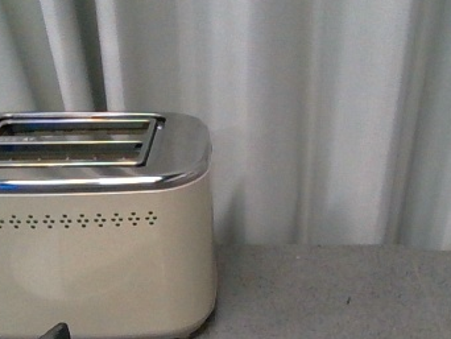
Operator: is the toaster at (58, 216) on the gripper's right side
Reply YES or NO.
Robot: NO
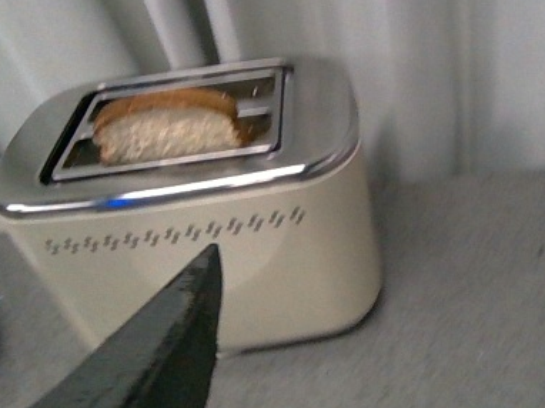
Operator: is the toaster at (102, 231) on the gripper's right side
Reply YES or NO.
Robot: NO
